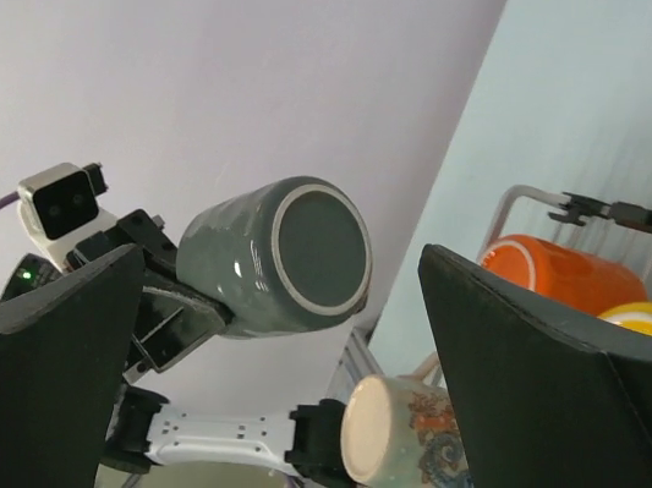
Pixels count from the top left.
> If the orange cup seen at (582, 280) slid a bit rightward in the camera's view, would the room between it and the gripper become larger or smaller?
larger
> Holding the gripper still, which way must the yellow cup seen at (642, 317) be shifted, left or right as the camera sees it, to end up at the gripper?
left
